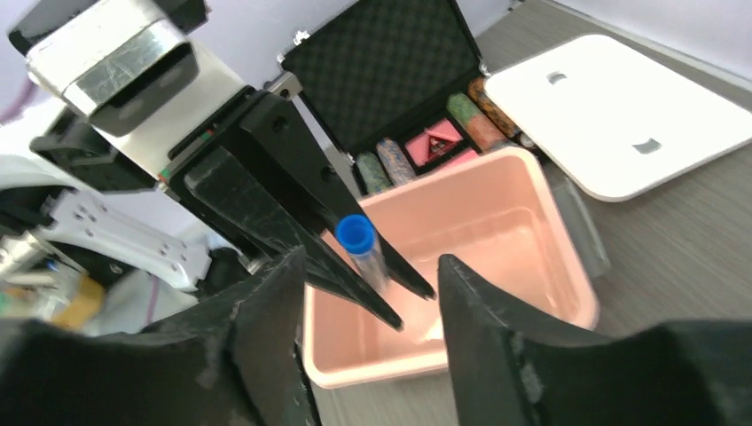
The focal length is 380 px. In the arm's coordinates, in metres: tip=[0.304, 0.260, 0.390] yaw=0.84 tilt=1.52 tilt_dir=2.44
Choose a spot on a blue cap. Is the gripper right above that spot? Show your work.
Blue cap: pixel (353, 231)
Spot straight below the gripper: (370, 257)
Offset right in the image ≈ 0.002 m
Offset up in the image ≈ 0.001 m
Image right, in the arm's axes = (cos(yaw), sin(yaw)) = (cos(0.84), sin(0.84)) = (0.667, 0.745)
Image up, in the arm's axes = (-sin(yaw), cos(yaw)) = (-0.745, 0.667)
Move = offset right × image right + offset up × image up = 0.002 × (0.667, 0.745) + 0.001 × (-0.745, 0.667) = (0.001, 0.002) m
Goal = tip + move = (0.304, 0.260) + (0.001, 0.002) = (0.305, 0.262) m
Distance to move = √(0.001² + 0.002²) = 0.002 m
Lined up (within 0.02 m)? 0.002 < 0.02, so yes
